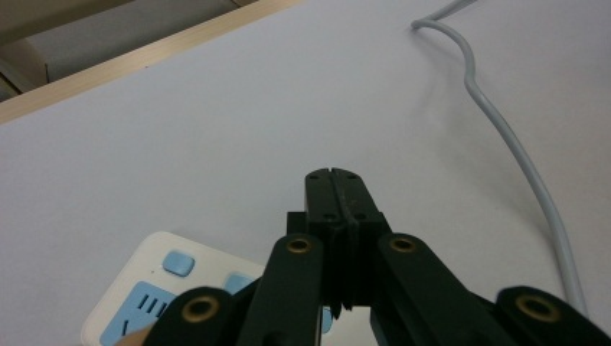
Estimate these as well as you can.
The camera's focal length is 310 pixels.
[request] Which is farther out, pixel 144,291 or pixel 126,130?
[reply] Pixel 126,130
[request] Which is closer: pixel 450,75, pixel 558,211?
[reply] Pixel 558,211
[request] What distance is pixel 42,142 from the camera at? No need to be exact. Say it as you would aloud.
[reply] Twelve inches
